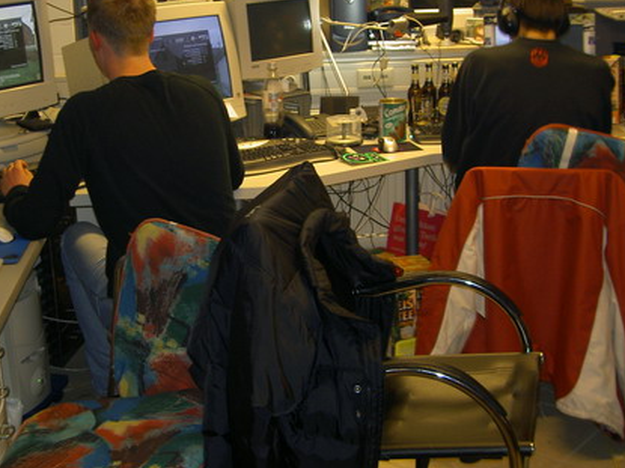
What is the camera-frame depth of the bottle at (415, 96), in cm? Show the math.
Edges: (414, 63), (414, 127)
Real size across the line of sight ≈ 24.2 cm
Size in the image = 127 − 63 = 64 px
Focal length ≈ 1080 px
Distance = focal length × real size ÷ size in the image = 1080 × 24.2 ÷ 64 = 408.4 cm
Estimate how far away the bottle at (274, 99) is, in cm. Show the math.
Edges: (272, 61), (272, 137)
Real size across the line of sight ≈ 28.1 cm
Size in the image = 137 − 61 = 76 px
Distance = focal length × real size ÷ size in the image = 1080 × 28.1 ÷ 76 = 399.3 cm
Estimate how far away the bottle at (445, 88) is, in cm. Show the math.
Edges: (447, 62), (441, 121)
Real size across the line of sight ≈ 22.0 cm
Size in the image = √((447 − 441)² + (121 − 62)²) = 59 px
Distance = focal length × real size ÷ size in the image = 1080 × 22.0 ÷ 59 = 402.7 cm
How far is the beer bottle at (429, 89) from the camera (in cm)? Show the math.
Edges: (428, 63), (428, 122)
Real size across the line of sight ≈ 22.0 cm
Size in the image = 122 − 63 = 59 px
Distance = focal length × real size ÷ size in the image = 1080 × 22.0 ÷ 59 = 402.7 cm
